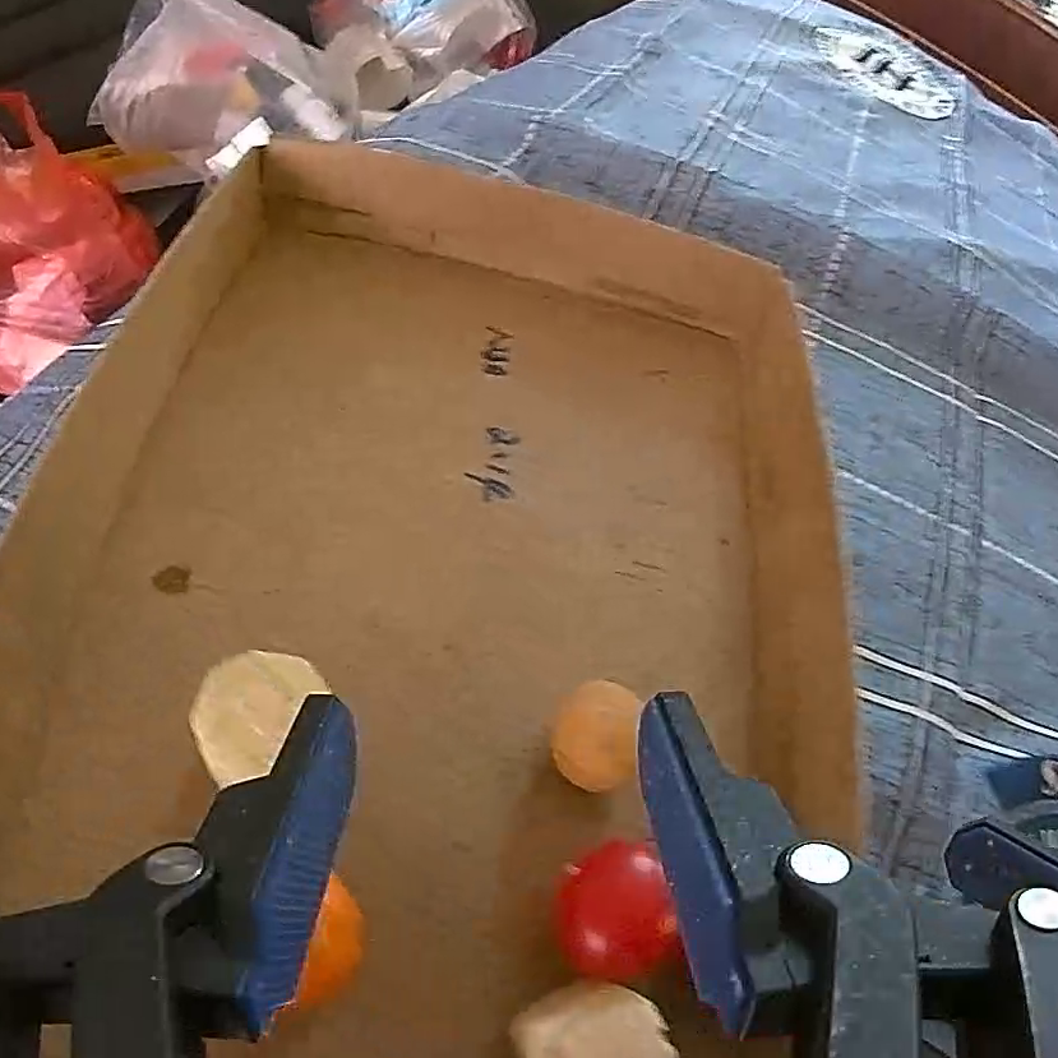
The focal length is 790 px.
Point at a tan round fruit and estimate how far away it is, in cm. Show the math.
Position in the image: (594, 734)
Opposite edges: (587, 791), (599, 679)
Size in the image = sqrt((599 - 587)**2 + (791 - 679)**2) = 113 px
Actual size ~ 2.7 cm
Distance from the camera = focal length * actual size / size in the image = 790 * 2.7 / 113 = 18.9 cm
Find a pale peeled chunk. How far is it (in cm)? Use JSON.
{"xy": [252, 715], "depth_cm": 15.1}
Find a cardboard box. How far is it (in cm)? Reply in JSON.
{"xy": [814, 490], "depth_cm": 22.3}
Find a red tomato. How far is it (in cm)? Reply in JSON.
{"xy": [617, 908], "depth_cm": 14.8}
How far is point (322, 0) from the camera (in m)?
0.832
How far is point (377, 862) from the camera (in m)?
0.168
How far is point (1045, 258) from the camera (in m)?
0.393
